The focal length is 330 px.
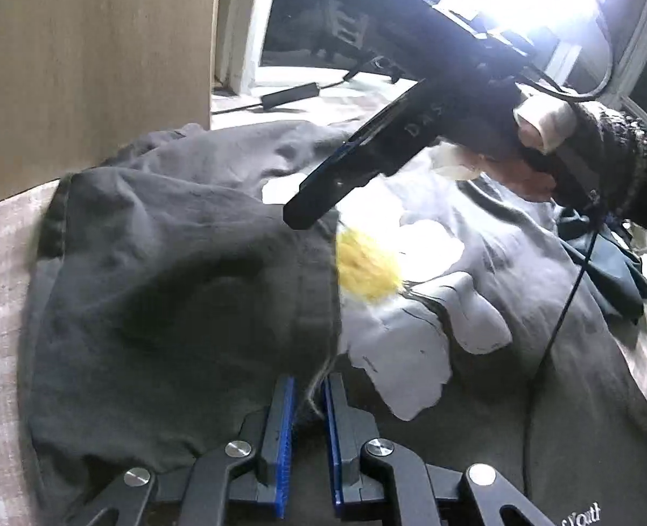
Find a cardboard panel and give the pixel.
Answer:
(46, 50)

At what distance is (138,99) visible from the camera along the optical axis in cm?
20.5

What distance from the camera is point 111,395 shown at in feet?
0.363

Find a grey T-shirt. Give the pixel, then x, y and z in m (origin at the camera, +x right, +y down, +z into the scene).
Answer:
[557, 416], at (0.166, 0.102, 0.169)

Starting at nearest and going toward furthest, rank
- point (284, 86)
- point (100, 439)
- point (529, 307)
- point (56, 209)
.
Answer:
1. point (100, 439)
2. point (56, 209)
3. point (529, 307)
4. point (284, 86)

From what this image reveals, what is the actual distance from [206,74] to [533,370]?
1.087 ft

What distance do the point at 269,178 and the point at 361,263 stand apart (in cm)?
9.6

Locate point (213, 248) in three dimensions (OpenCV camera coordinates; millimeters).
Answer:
(-57, -8, 166)

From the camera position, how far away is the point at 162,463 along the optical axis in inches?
3.97

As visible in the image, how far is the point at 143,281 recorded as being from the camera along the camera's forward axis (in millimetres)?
143

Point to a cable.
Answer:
(573, 292)

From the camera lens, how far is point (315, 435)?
0.420ft

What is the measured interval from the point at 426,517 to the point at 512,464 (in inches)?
5.50

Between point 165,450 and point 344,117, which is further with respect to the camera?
point 344,117

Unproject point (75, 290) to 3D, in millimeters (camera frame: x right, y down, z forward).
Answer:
(-125, 11, 132)

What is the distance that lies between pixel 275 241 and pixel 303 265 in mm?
20

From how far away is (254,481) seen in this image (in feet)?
0.218

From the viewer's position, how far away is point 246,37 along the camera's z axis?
0.309 m

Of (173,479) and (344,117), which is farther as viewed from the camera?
(344,117)

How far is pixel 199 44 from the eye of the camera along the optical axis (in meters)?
0.206
